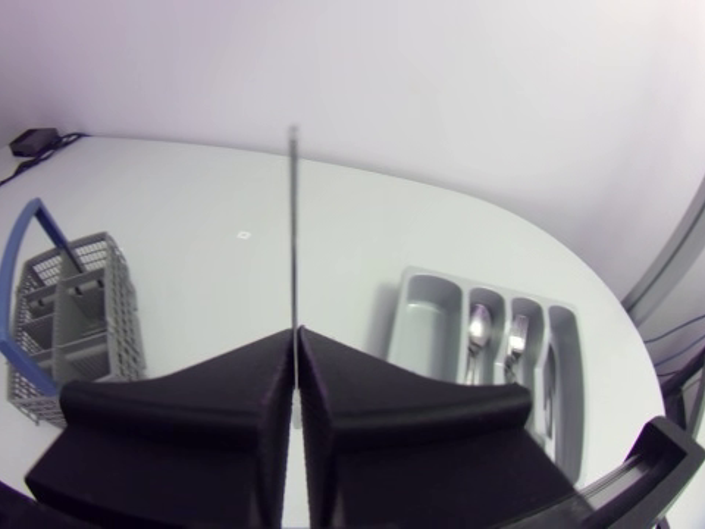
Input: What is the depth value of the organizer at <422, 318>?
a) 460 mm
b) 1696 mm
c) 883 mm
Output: a)
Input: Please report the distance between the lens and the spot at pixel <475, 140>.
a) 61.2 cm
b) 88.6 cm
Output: a)
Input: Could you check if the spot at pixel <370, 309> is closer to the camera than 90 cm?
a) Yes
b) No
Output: a)
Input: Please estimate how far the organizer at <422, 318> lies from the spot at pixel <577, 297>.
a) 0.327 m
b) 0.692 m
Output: a)
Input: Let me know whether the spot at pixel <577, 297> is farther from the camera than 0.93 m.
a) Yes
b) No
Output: b)
